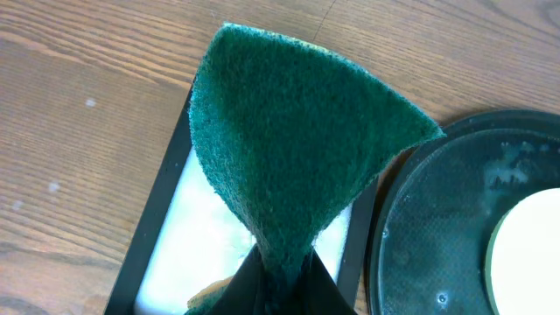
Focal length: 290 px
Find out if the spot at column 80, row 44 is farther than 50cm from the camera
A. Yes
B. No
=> B.
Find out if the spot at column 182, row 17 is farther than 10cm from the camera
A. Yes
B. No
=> A.
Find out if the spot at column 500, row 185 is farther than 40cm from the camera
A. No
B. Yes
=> A.
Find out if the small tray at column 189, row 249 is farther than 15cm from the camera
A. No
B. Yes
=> B.
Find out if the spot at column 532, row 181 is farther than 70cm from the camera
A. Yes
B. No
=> B.
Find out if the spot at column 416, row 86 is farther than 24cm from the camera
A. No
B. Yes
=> B.
